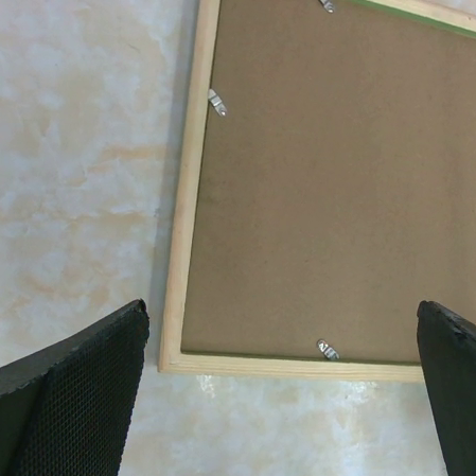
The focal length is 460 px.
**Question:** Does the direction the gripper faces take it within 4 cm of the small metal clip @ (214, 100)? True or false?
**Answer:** false

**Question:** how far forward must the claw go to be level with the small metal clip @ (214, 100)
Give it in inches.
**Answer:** approximately 9.8 in

